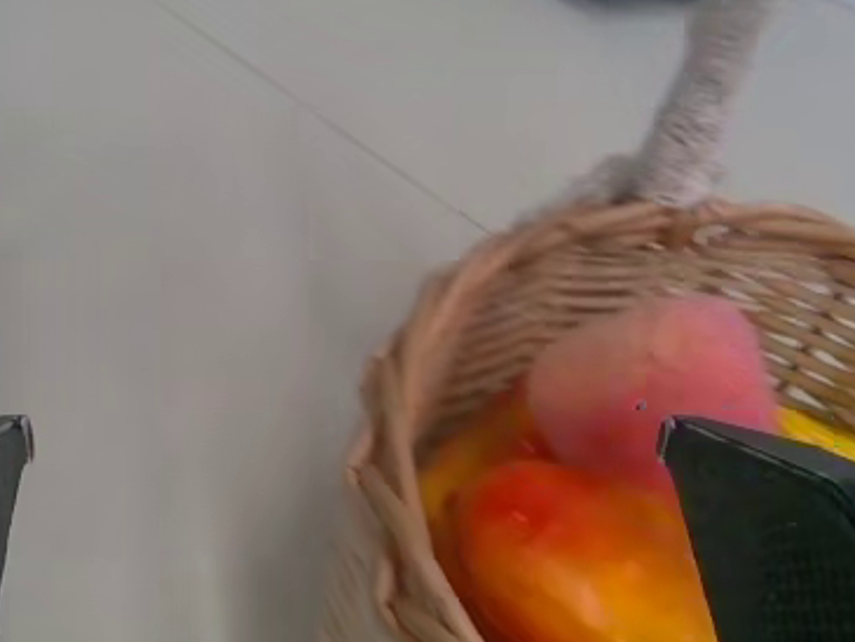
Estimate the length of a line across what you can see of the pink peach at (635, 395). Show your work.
Real size ≈ 5.8 cm
Endpoints: (539, 435), (760, 344)
Size in pixels = √((760 − 539)² + (435 − 344)²) = 239 px
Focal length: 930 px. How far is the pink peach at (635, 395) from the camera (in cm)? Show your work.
Distance = focal length × real size ÷ size in pixels = 930 × 5.8 ÷ 239 = 22.6 cm
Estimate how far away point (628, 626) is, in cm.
18.8
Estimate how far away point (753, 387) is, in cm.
22.3
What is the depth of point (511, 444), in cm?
25.3
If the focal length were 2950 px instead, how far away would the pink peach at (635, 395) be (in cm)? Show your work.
Distance = focal length × real size ÷ size in pixels = 2950 × 5.8 ÷ 239 = 71.6 cm
